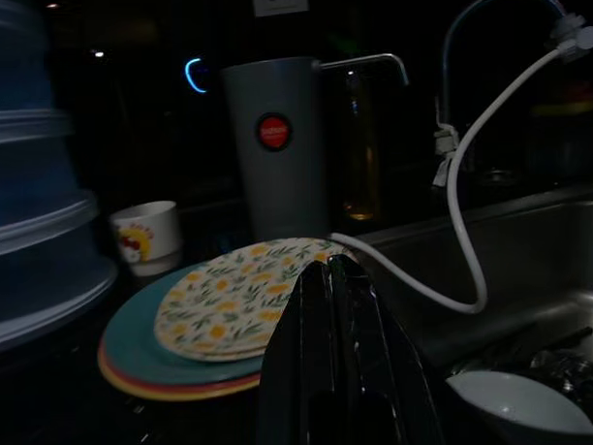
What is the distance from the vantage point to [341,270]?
0.092m

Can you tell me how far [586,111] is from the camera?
630mm

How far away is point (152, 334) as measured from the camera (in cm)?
32.3

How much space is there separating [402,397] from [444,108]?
0.609 metres

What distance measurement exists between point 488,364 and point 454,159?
0.991 feet

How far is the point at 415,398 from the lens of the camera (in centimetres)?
6.4

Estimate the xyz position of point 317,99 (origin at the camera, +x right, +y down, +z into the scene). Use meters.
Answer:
(0.025, -0.148, 0.469)

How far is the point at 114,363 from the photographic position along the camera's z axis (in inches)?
11.14

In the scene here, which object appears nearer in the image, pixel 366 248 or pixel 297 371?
pixel 297 371

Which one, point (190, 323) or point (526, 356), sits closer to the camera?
point (190, 323)

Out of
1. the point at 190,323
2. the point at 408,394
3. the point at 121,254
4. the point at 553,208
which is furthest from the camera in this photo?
the point at 553,208

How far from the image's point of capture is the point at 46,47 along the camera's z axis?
0.471 metres

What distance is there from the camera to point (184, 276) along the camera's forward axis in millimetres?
413

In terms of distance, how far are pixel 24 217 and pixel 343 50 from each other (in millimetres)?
434

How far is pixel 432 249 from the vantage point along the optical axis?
0.577m

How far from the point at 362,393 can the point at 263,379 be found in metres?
0.018

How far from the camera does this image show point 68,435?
255 millimetres

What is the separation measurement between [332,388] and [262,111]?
16.46 inches

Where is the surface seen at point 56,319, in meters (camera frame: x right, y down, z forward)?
(-0.238, 0.096, 0.390)

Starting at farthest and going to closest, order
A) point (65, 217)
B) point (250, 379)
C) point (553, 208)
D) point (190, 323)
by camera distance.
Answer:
point (553, 208)
point (65, 217)
point (190, 323)
point (250, 379)

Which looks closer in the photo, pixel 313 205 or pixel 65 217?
pixel 65 217

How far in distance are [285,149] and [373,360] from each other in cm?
41.4

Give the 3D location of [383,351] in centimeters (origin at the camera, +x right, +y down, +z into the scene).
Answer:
(1.6, 2.3, 7.0)
